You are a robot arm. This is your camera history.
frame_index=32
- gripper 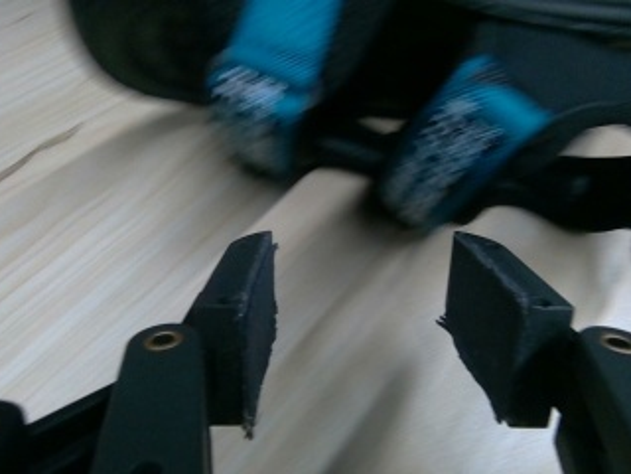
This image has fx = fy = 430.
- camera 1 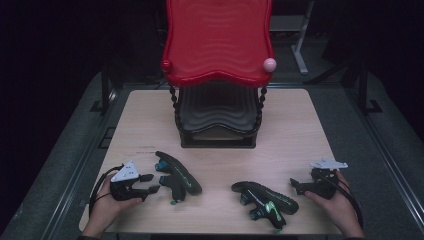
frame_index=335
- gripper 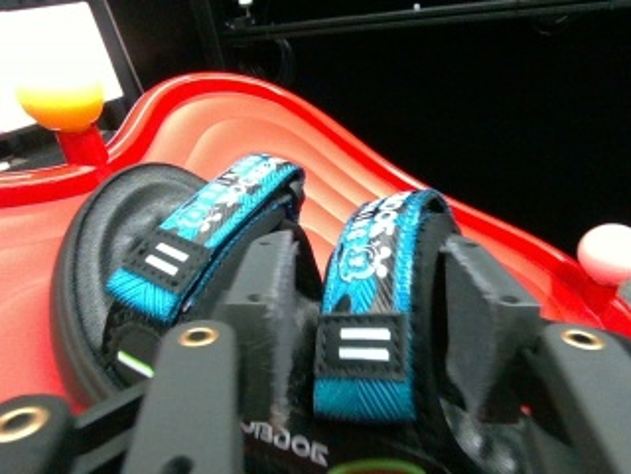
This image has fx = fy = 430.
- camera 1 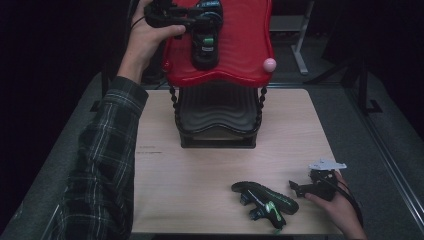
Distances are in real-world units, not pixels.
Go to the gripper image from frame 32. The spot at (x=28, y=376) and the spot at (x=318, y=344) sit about 8.3 cm from each other.
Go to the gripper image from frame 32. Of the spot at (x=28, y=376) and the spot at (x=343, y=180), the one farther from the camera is the spot at (x=343, y=180).
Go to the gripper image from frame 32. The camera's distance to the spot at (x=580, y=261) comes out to 14.6 cm.
